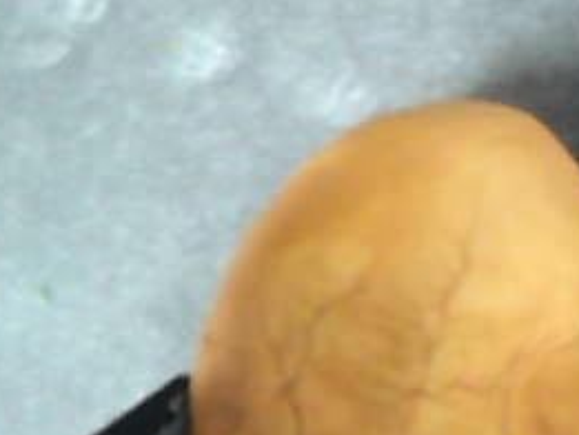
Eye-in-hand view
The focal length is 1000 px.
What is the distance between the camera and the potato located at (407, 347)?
9.6 cm
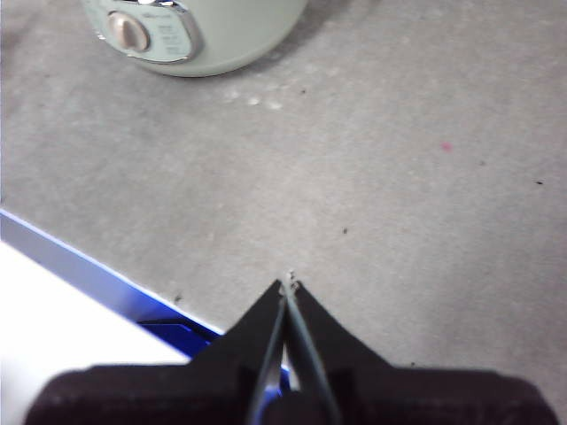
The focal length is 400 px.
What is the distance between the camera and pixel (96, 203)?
39.5 cm
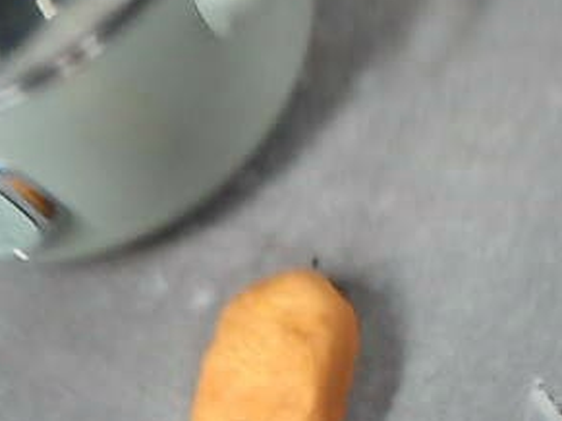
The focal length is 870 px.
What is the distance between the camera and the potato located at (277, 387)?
31.3 cm
